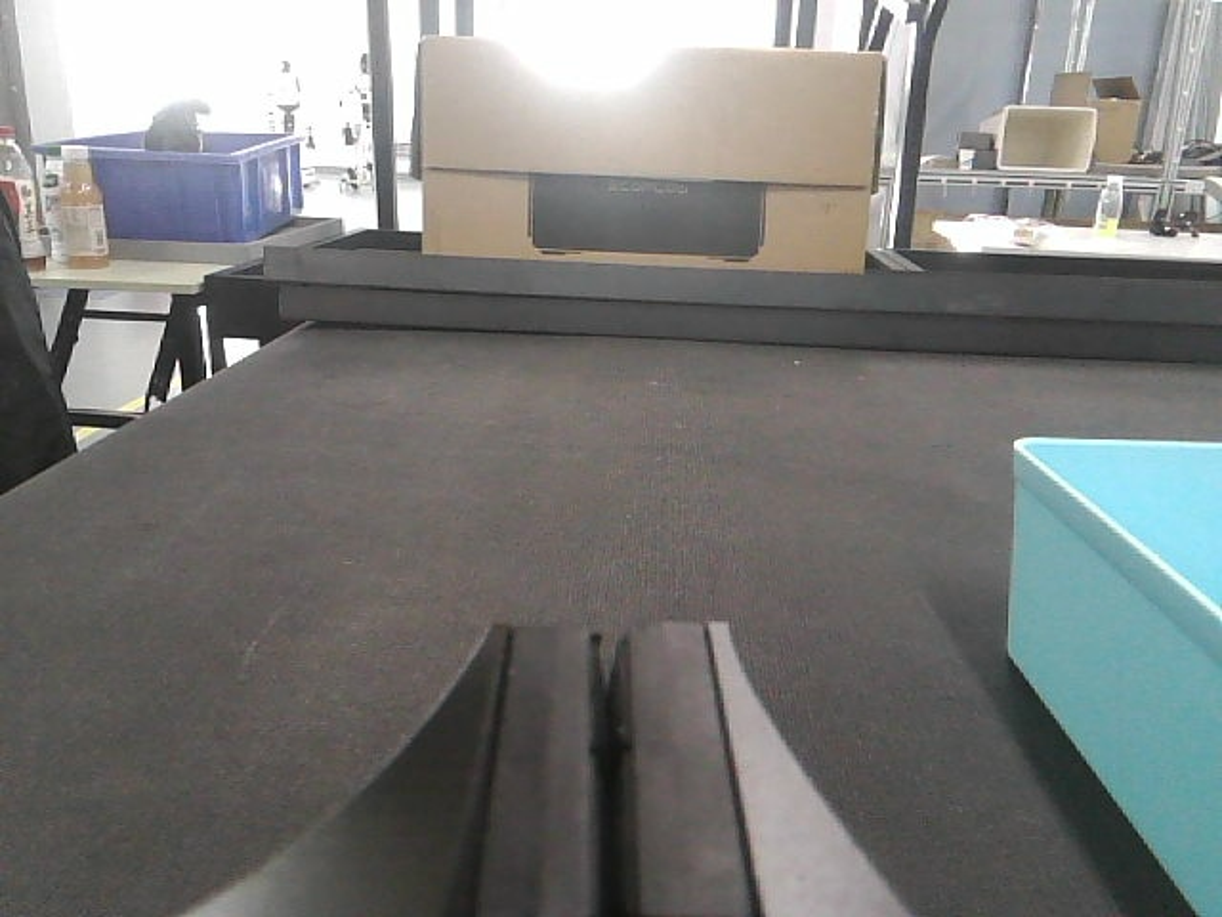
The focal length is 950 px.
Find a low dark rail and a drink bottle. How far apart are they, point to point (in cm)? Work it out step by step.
Low dark rail: pixel (764, 295), depth: about 101.2 cm
Drink bottle: pixel (83, 209), depth: about 151.9 cm
Offset across the image: about 101.1 cm
Depth offset = 151.9 - 101.2 = 50.7 cm
Straight-line distance = sqrt(offset across the image^2 + depth offset^2) = sqrt(101.1^2 + 50.7^2) = 113.1 cm
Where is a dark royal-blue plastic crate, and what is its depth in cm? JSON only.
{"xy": [182, 182], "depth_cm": 162.1}
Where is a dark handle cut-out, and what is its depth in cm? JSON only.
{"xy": [650, 218], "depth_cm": 102.5}
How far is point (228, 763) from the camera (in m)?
0.356
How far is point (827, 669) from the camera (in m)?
0.430
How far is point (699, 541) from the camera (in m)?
0.552
